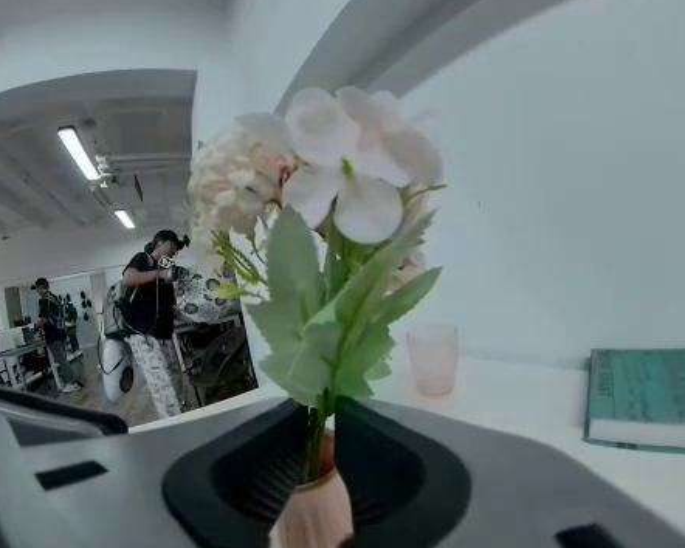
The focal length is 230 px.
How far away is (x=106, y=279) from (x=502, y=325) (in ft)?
21.069

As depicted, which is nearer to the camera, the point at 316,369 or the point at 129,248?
the point at 316,369

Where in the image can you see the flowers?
[318, 188]

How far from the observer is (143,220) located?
160.74 inches

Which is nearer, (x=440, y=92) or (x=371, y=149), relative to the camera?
(x=371, y=149)

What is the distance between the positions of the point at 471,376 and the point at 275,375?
38.2 centimetres

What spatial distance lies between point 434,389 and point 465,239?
27.5 cm

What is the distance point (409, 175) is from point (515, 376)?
0.392 meters

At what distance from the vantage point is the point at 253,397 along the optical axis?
1.321 ft

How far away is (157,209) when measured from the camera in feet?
13.375

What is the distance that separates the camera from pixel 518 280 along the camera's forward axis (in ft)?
1.161

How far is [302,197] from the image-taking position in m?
0.086

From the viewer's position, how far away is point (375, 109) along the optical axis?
89 mm

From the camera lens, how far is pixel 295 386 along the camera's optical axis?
0.091 metres

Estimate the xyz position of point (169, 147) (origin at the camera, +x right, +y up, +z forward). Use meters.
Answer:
(-2.500, 1.909, 2.679)

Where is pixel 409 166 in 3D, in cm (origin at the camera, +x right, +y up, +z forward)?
(2.9, 4.5, 9.2)

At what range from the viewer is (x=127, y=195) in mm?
2970

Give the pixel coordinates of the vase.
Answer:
[315,534]

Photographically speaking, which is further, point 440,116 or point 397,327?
point 397,327
